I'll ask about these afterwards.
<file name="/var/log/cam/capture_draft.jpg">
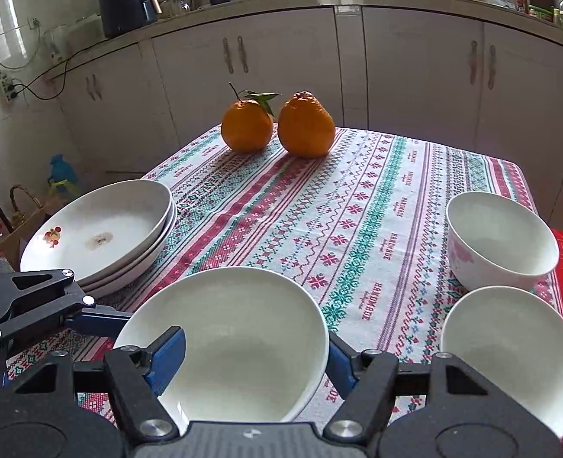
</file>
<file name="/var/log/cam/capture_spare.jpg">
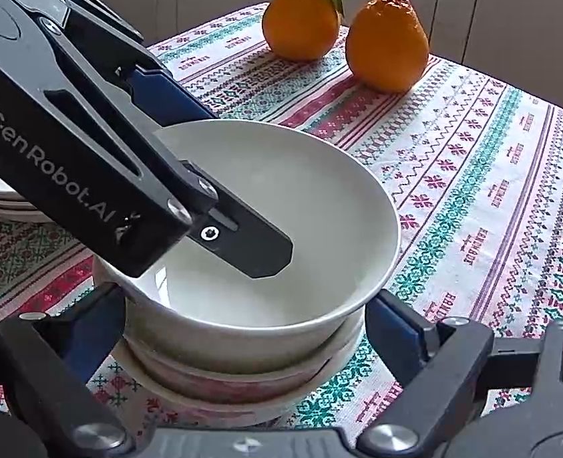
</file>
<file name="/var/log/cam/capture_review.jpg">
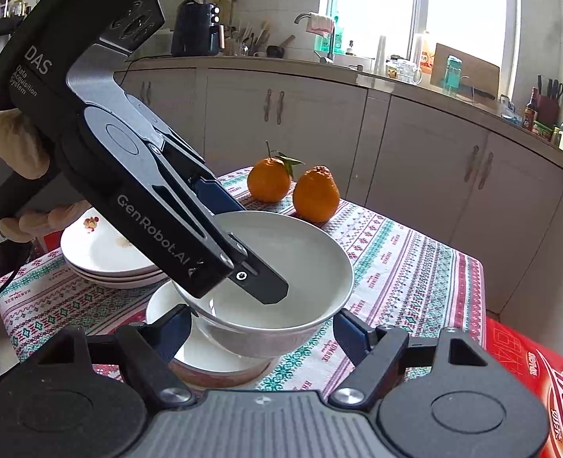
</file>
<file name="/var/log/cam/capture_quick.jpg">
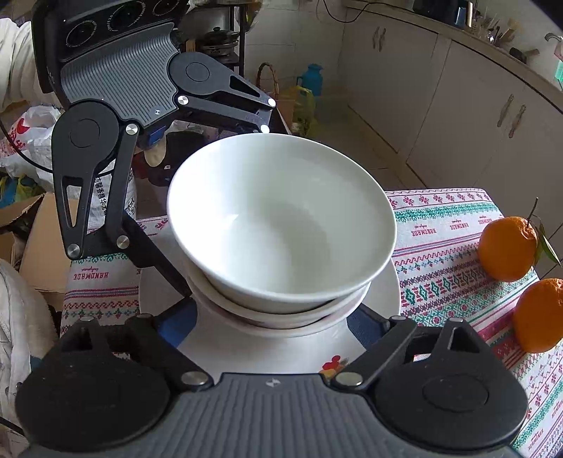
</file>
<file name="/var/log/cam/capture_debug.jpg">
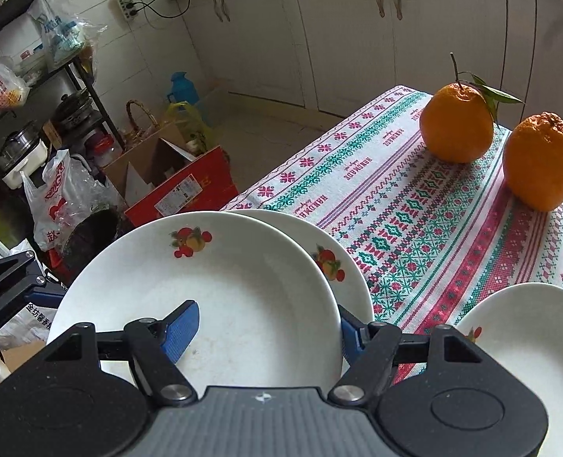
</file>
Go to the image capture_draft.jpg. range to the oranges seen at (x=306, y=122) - 41.1 cm
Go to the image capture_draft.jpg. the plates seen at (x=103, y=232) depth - 32.9 cm
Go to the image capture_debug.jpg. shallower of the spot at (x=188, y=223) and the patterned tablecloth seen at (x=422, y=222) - the spot at (x=188, y=223)
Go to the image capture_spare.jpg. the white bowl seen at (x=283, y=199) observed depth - 19.8 cm
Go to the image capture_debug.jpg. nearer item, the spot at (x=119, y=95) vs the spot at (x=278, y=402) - the spot at (x=278, y=402)
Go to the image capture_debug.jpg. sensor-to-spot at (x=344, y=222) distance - 24.0 cm
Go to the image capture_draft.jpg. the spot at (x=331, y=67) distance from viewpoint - 96.2 cm
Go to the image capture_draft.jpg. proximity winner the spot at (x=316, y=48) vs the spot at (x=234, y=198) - the spot at (x=234, y=198)
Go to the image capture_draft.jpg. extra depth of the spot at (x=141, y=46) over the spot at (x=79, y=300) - 96.1 cm
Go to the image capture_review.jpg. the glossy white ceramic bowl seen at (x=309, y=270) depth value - 18.8 cm
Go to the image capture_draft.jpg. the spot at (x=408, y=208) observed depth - 33.9 cm
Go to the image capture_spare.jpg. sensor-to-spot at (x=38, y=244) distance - 27.9 cm
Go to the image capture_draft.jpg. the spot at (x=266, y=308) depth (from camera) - 16.0 cm
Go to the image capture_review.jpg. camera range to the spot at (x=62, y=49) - 7.2 cm
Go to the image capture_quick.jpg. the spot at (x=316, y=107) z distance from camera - 147.6 cm
